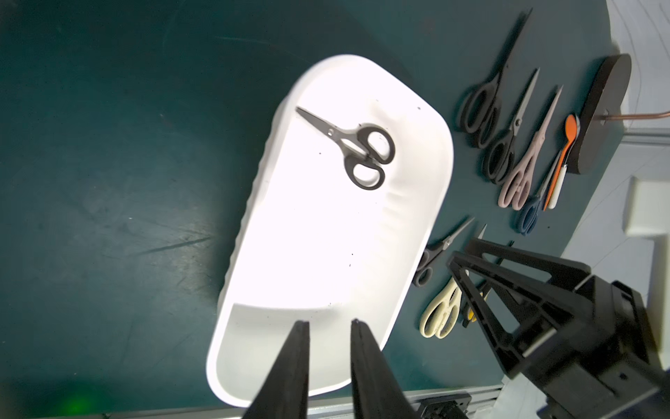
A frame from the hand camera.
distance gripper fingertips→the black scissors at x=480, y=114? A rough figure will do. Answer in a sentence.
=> Measured at the fingertips, my distance to the black scissors at x=480, y=114 is 32 cm.
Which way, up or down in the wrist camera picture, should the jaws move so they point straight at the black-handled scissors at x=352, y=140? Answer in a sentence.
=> As shown by the wrist cam, the gripper reaches the black-handled scissors at x=352, y=140 in aim by moving up.
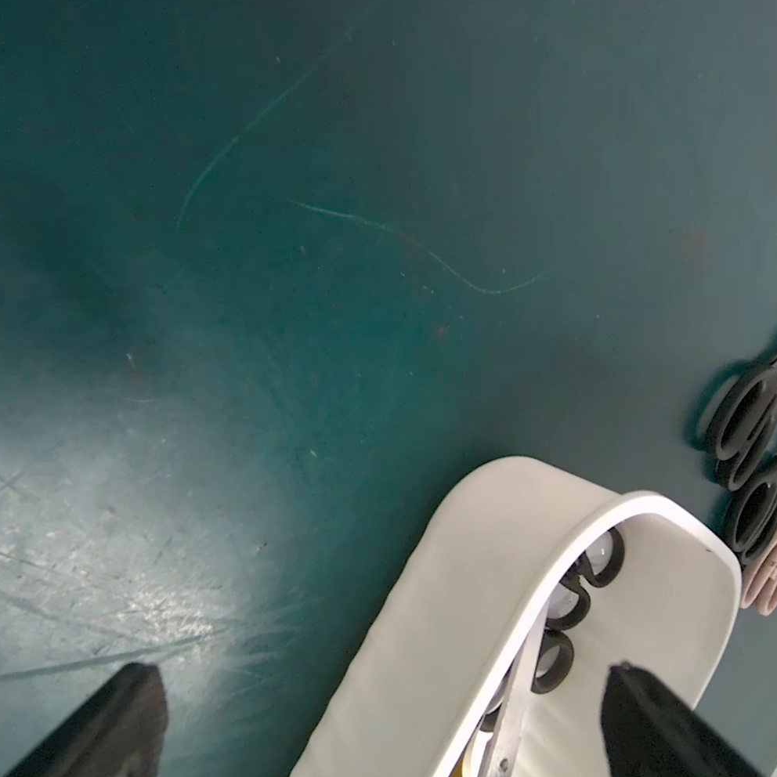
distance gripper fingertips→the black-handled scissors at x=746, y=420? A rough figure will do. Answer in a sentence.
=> Measured at the fingertips, my distance to the black-handled scissors at x=746, y=420 is 31 cm.
